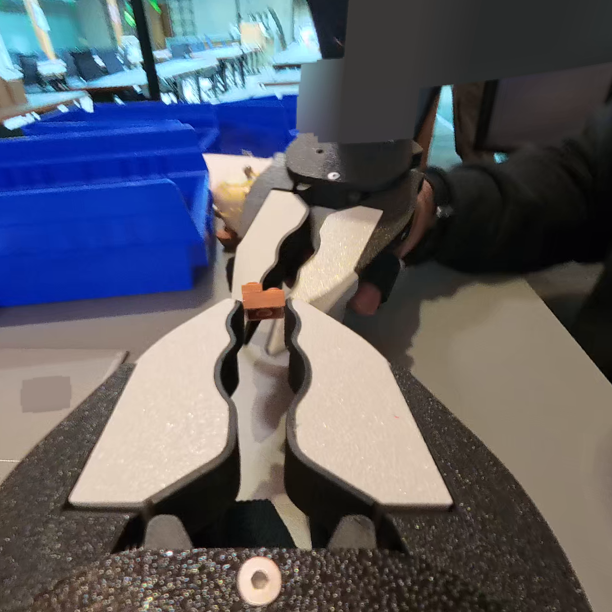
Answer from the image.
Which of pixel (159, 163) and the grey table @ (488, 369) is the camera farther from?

The more distant is pixel (159, 163).

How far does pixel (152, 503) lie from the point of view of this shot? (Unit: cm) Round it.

Approximately 6 cm.

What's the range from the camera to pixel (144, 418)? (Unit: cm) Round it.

Looks like 7 cm.

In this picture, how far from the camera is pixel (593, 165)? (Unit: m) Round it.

Roughly 0.33 m from the viewpoint.

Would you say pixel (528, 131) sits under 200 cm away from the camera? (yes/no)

yes

